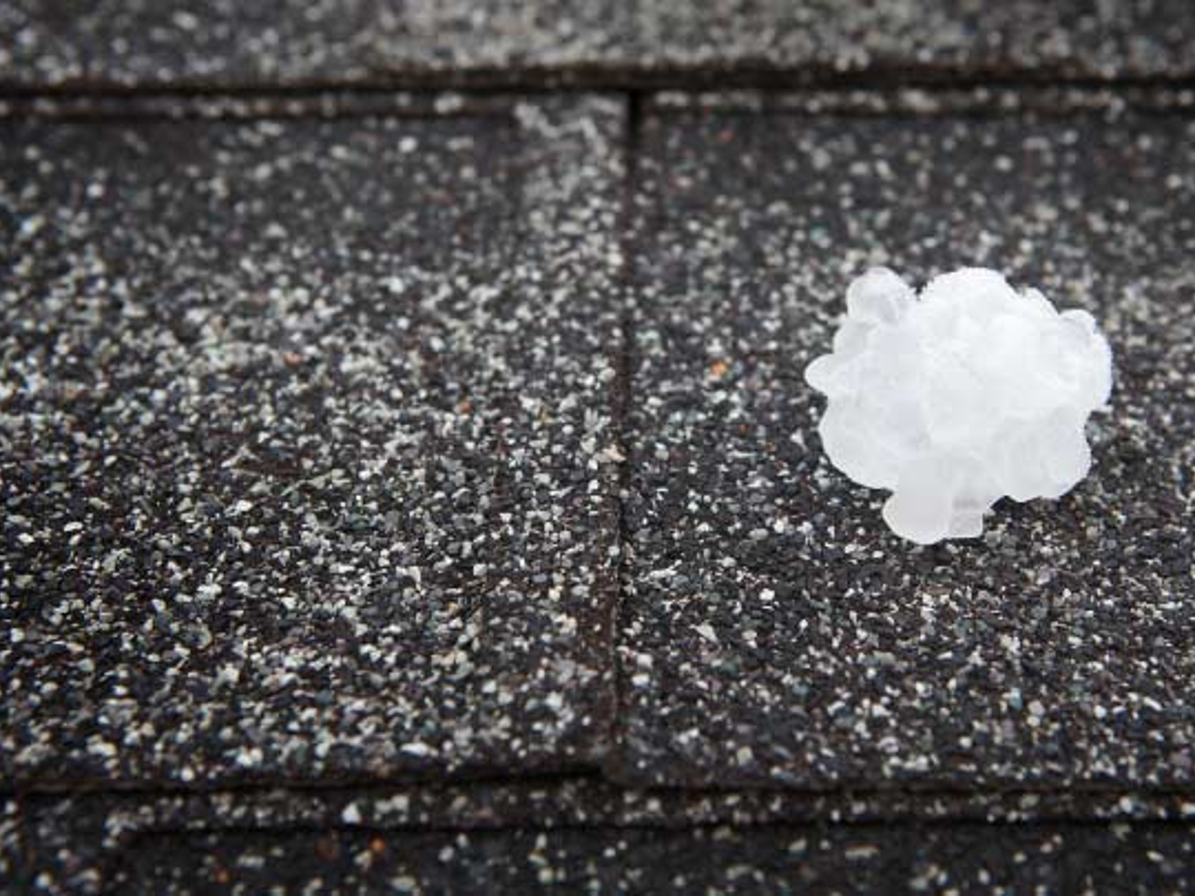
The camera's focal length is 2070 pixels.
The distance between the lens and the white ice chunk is thirty-five centimetres.
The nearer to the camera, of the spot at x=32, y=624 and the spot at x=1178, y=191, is the spot at x=32, y=624.
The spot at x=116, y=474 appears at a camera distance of thirty-seven centimetres.
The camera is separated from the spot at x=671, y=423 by thirty-eight centimetres.
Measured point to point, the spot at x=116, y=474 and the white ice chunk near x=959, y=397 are fifteen centimetres apart.
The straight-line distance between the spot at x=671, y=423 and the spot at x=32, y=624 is twelve centimetres.
